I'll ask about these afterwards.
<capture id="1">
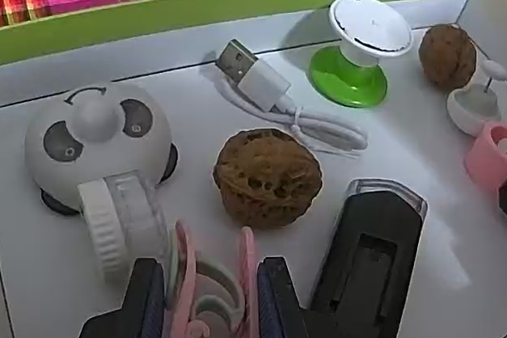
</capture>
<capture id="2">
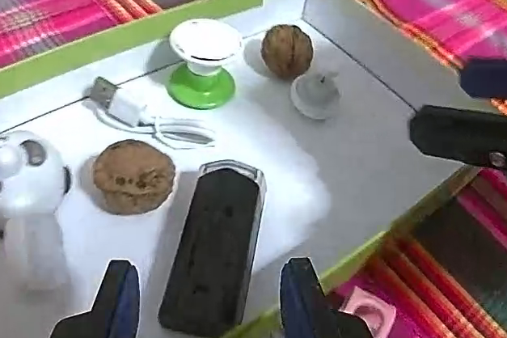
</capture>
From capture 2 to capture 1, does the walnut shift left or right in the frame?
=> right
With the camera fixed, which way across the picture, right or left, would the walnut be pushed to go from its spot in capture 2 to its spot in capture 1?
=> right
